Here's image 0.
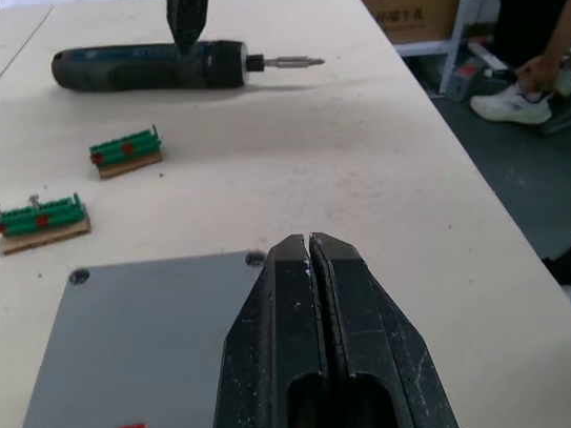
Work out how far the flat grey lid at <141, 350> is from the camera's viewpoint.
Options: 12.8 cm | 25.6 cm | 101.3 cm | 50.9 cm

12.8 cm

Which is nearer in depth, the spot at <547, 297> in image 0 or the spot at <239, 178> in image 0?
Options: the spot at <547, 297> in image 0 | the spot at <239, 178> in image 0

the spot at <547, 297> in image 0

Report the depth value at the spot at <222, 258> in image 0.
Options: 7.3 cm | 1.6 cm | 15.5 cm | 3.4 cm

15.5 cm

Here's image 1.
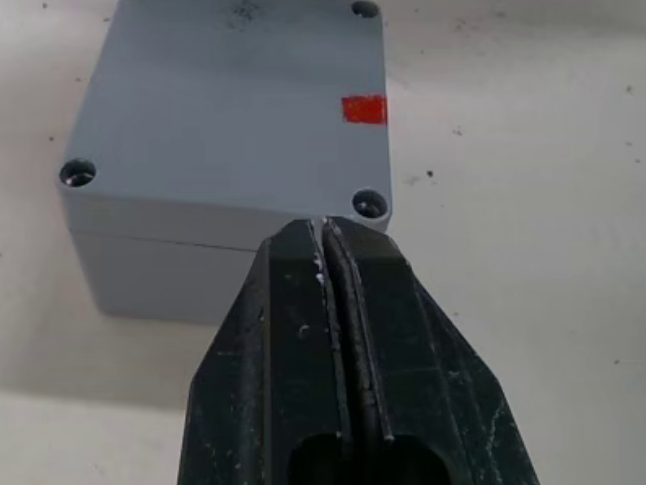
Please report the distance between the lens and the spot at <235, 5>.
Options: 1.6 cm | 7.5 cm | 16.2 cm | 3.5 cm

16.2 cm

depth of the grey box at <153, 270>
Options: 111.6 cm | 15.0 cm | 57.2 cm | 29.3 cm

15.0 cm

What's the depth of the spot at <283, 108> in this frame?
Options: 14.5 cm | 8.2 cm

14.5 cm

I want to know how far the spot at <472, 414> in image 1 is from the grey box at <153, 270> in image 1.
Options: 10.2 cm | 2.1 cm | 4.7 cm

10.2 cm

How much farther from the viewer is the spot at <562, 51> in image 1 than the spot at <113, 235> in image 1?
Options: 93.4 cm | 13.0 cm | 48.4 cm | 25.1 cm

13.0 cm

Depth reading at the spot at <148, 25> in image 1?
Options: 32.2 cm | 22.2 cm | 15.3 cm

15.3 cm

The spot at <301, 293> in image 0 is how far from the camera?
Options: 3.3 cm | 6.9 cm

6.9 cm

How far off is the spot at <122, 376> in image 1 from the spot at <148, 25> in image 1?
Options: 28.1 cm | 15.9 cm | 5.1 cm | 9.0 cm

9.0 cm

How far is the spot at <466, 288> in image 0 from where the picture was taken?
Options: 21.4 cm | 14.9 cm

21.4 cm

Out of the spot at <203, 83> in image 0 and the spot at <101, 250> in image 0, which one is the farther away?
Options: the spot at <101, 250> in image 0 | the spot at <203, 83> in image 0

the spot at <203, 83> in image 0

